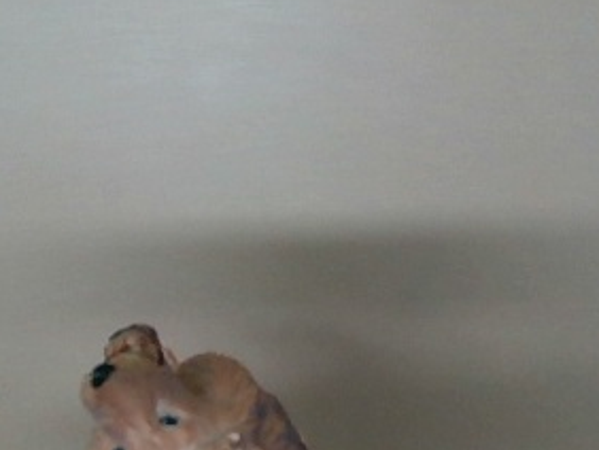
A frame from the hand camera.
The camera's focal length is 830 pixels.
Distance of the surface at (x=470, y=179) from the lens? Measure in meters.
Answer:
0.300 meters
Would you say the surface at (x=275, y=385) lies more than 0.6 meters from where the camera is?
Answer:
no
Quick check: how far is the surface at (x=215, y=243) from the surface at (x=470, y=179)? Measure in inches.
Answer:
3.8 inches
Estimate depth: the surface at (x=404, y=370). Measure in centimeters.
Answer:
30.9 centimeters
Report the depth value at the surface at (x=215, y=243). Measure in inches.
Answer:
11.8 inches
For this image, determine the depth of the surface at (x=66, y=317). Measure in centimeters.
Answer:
30.2 centimeters
